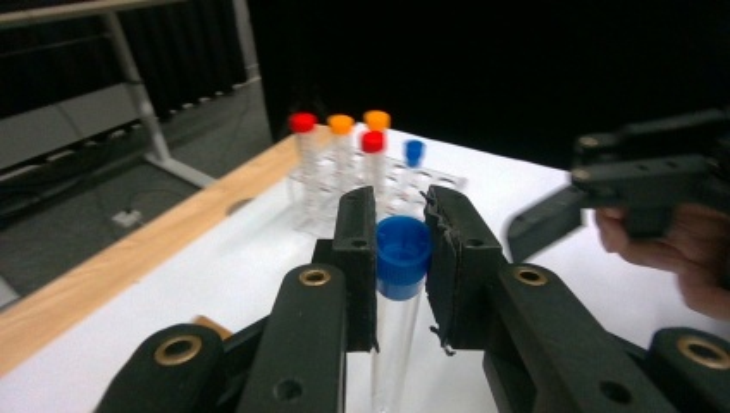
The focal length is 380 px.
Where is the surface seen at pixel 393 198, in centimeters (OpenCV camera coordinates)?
(2.5, -0.8, 33.4)

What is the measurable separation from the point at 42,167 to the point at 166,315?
1.939m

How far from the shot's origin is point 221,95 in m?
2.421

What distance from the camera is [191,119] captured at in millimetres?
2160

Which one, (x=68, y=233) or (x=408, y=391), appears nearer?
(x=408, y=391)

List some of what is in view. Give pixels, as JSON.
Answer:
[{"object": "smooth blue plastic cap", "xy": [402, 255]}]

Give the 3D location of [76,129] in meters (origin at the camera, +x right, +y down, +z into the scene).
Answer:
(-1.070, -0.287, 1.374)

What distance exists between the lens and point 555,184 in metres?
0.463

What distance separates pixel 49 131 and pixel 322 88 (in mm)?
1012

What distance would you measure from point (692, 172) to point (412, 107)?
108.6 centimetres

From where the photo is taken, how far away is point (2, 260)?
1.256 meters

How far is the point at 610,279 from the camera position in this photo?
34.0 centimetres

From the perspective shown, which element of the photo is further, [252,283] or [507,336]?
[252,283]

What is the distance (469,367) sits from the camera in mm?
276

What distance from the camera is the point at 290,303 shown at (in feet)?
0.201

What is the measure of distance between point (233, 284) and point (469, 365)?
21.5 centimetres

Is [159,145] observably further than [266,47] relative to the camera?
Yes

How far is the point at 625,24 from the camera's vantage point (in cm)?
73.9
